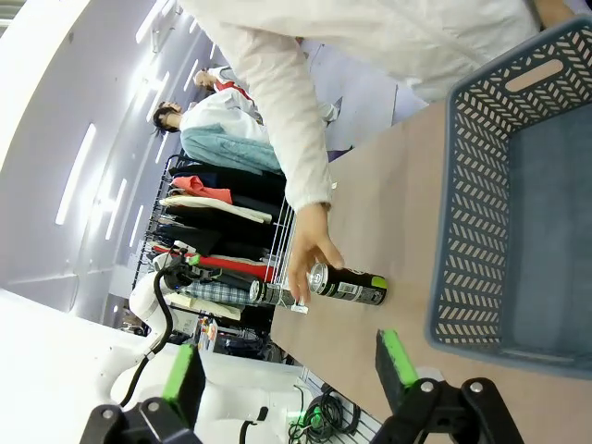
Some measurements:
deeper object, the point at (537, 337) vs the point at (148, 419) = point at (537, 337)
which nearer the point at (540, 213) vs the point at (432, 400) = point at (432, 400)
camera-to-point at (129, 429) distance (inches) = 3.4
point-to-point distance the point at (129, 429)–the point at (540, 213) (inches) = 17.9
the point at (530, 425) depth value (inches) = 11.0
the point at (499, 317) distance to camera (inches) = 14.5
